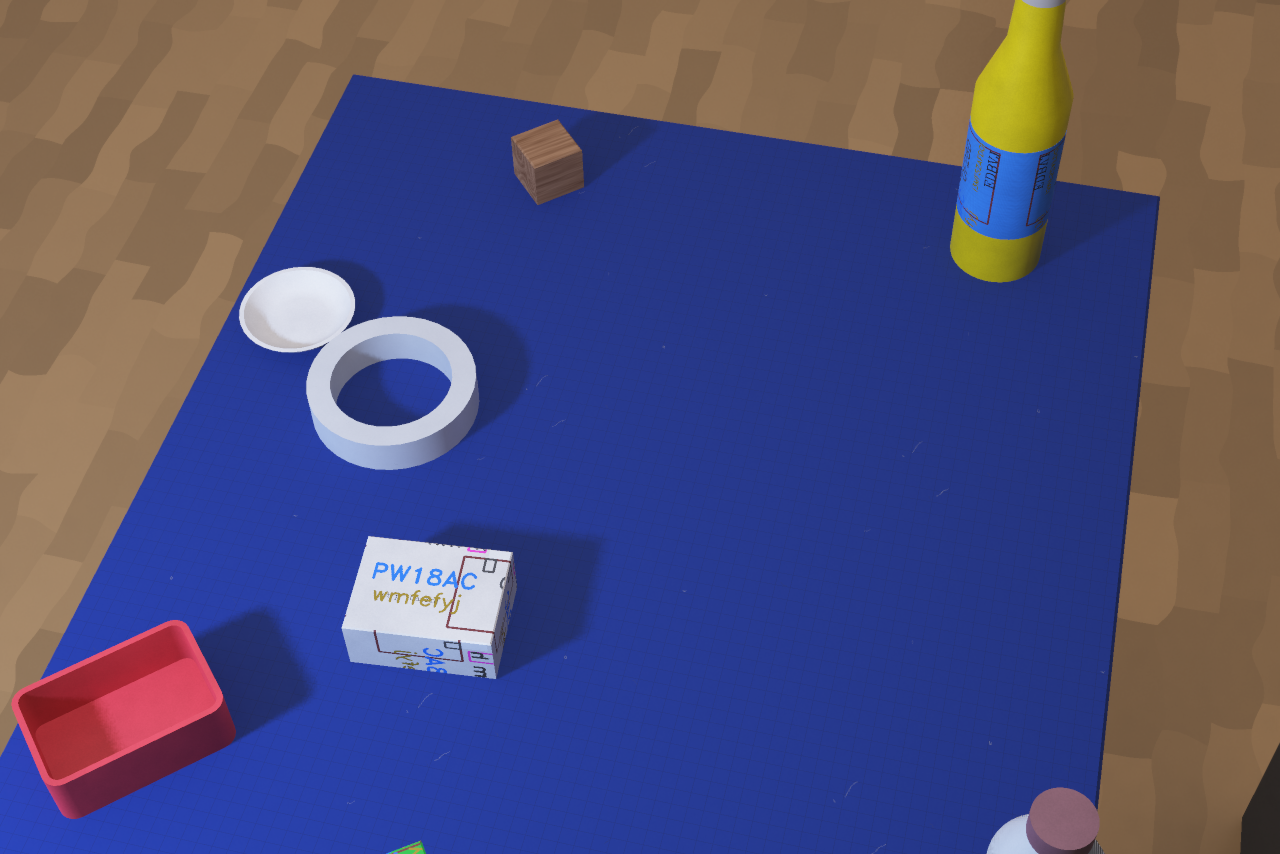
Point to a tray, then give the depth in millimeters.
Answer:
[123, 718], 1032 millimeters

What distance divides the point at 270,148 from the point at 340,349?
4.767ft

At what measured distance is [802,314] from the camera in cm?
121.6

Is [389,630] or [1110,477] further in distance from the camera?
[1110,477]

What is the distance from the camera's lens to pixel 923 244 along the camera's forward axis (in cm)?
125.4

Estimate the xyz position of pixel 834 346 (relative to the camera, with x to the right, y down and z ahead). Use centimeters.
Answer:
(12.5, -5.2, 119.8)

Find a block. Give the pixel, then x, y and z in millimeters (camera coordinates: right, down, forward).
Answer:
[547,162], at (-63, -179, 1259)

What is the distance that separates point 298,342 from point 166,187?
1.394 m

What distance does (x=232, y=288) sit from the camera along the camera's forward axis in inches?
93.96

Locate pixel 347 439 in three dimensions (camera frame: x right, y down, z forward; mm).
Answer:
(-177, 8, 1127)

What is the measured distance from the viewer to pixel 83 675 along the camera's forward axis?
102.0 centimetres

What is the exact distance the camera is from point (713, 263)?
4.090 feet

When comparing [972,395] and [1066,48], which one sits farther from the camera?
[1066,48]

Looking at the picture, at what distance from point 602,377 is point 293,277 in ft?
0.724

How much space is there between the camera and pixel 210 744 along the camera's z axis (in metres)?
1.014

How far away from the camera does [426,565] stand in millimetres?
1052

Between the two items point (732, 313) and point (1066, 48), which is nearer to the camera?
point (732, 313)

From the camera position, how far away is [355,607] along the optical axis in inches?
40.76

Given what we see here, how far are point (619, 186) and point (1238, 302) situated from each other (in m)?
1.294
